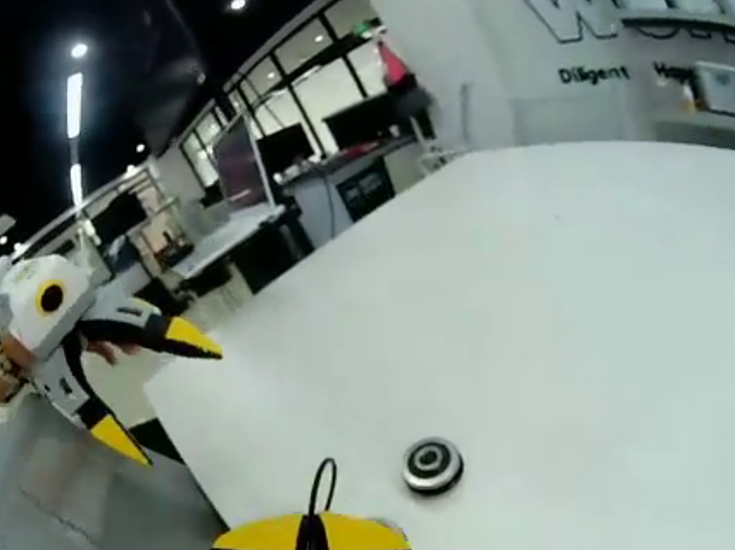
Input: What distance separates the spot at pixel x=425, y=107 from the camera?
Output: Roughly 239 cm
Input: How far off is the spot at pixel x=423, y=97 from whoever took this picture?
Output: Roughly 233 cm
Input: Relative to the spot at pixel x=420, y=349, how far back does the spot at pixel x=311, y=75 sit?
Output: Roughly 326 cm
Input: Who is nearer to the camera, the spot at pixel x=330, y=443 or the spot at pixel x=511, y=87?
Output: The spot at pixel x=330, y=443
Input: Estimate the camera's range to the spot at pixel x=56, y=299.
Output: Roughly 20 cm
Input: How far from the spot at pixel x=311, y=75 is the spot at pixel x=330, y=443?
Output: Roughly 415 cm
